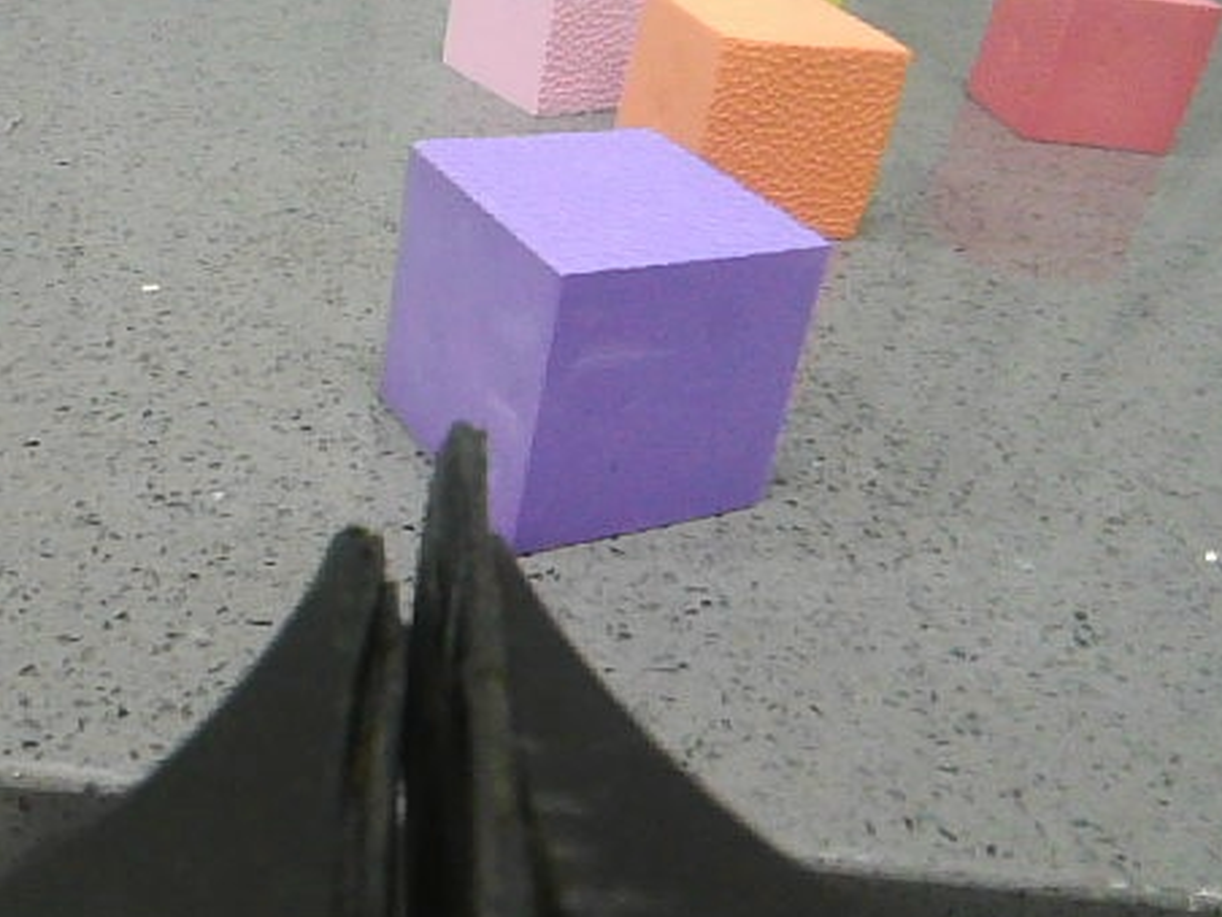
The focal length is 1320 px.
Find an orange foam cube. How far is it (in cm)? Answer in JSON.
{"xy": [769, 82], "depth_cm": 37.5}
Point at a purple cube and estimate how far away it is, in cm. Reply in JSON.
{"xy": [606, 304], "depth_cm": 22.6}
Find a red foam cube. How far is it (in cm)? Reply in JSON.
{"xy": [1093, 55], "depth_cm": 51.1}
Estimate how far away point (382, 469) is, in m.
0.266
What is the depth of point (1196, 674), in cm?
24.2
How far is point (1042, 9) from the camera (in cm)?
52.2
